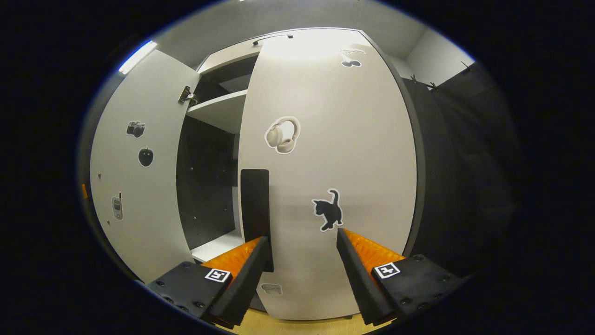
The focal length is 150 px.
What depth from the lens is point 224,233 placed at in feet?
1.57

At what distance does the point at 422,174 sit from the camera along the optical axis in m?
0.16

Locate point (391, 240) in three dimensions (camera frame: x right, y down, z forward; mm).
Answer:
(131, 111, 159)

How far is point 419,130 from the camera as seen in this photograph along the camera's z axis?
6.28 inches

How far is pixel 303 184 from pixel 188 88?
0.41 meters

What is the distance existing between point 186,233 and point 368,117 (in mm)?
503

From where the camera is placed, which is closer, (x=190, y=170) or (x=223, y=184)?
(x=190, y=170)

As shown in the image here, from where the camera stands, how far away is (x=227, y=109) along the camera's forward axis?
0.31 m

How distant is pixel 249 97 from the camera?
19.2 cm

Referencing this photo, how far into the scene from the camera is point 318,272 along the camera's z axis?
0.17 meters

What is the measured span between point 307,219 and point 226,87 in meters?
0.53

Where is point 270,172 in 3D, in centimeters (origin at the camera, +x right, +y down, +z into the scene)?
(-3.5, 0.2, 18.1)

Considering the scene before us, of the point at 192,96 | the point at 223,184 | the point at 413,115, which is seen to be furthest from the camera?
the point at 223,184

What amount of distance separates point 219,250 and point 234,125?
0.45 metres

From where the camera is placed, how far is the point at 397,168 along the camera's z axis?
16.4cm

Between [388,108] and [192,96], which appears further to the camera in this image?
[192,96]

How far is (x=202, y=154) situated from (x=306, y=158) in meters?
0.37

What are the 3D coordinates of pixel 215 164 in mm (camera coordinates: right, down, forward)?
(-283, -28, 452)

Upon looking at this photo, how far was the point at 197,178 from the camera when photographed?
366 millimetres

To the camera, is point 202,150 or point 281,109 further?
point 202,150

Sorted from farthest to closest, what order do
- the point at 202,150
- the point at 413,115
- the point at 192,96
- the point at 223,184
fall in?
1. the point at 223,184
2. the point at 202,150
3. the point at 192,96
4. the point at 413,115

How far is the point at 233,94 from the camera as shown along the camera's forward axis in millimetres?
252

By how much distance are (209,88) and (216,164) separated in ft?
0.98
